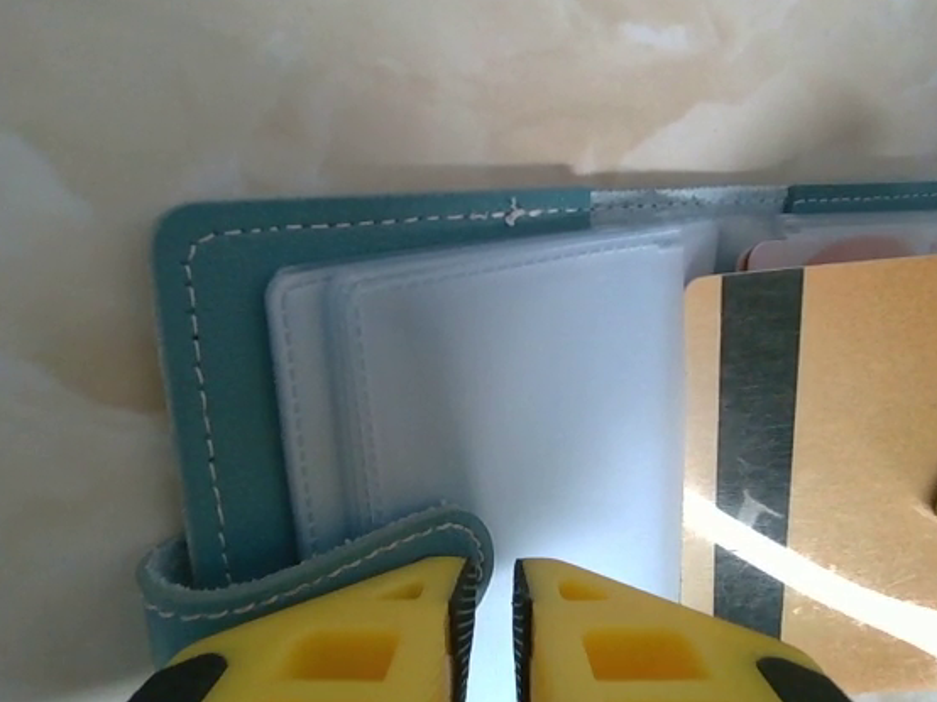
[request] If the jaws kept going straight ahead, would they pass within 30 millimetres of the tan card at pixel (846,381)? Reply YES or NO.
[reply] NO
[request] How much more forward travel do the fingers need to be level with the tan card at pixel (846,381)?
[reply] 25 millimetres
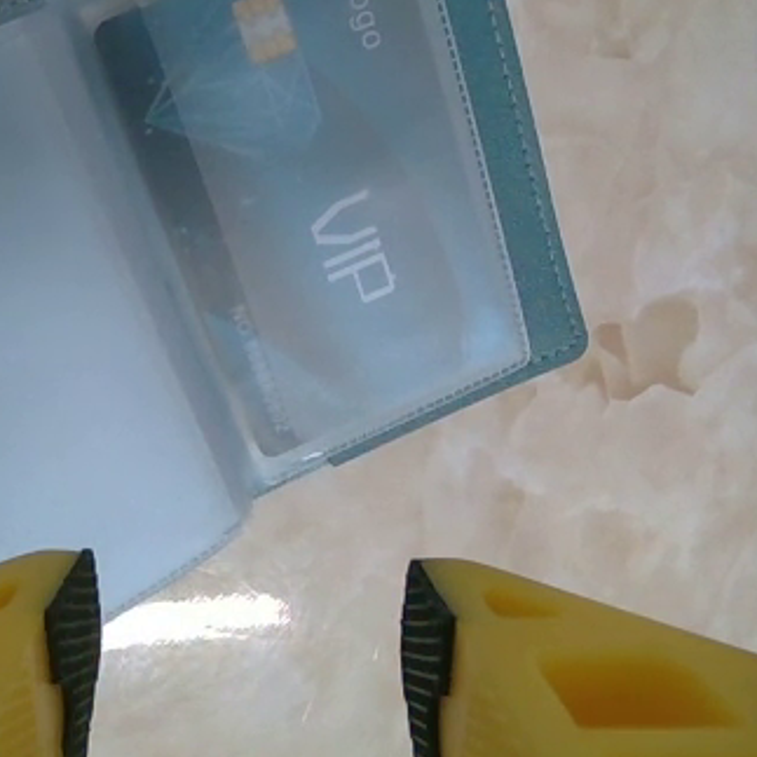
[request] How much more forward travel do the fingers need to be level with the teal card holder at pixel (191,26)?
[reply] 82 millimetres
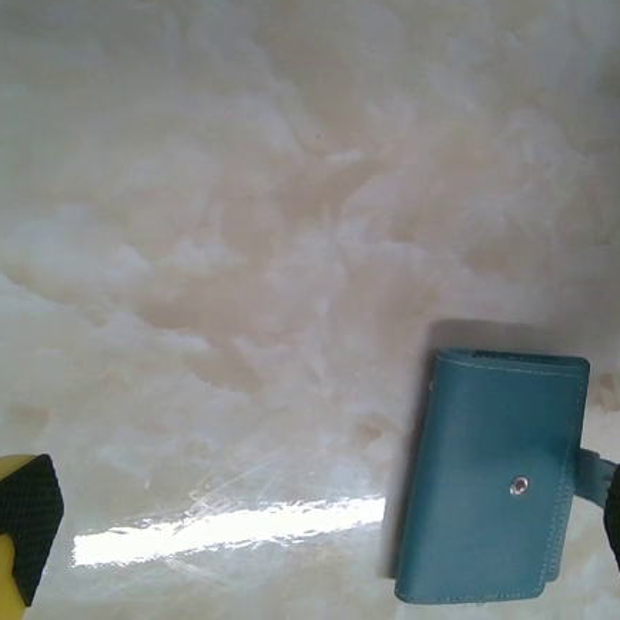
[request] How much more forward travel do the fingers need to be level with the teal card holder at pixel (491,495)?
[reply] 99 millimetres
